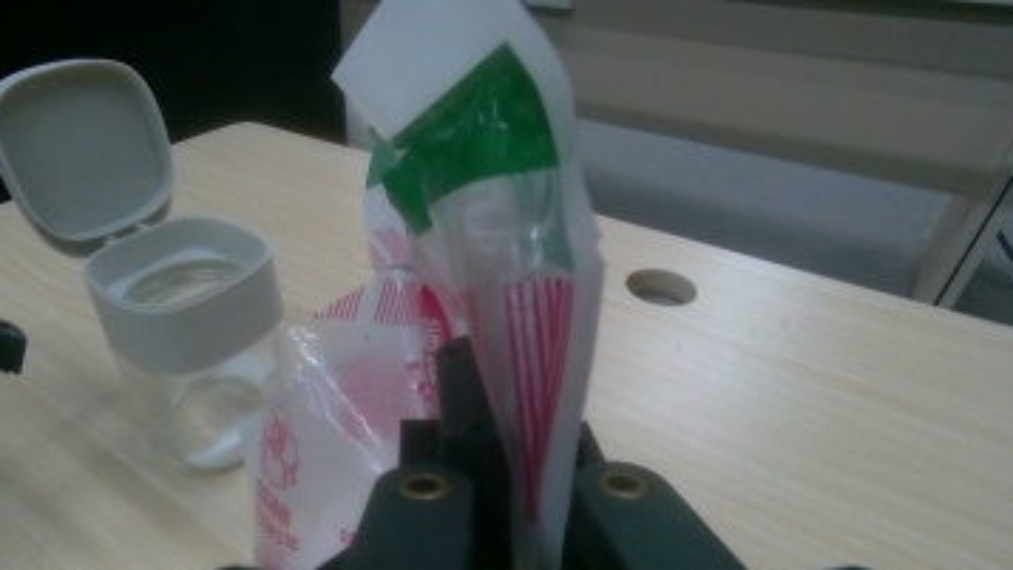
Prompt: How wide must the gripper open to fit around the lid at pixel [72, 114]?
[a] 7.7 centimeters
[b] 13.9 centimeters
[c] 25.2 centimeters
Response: a

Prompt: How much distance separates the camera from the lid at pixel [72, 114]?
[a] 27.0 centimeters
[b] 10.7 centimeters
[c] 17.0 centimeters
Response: a

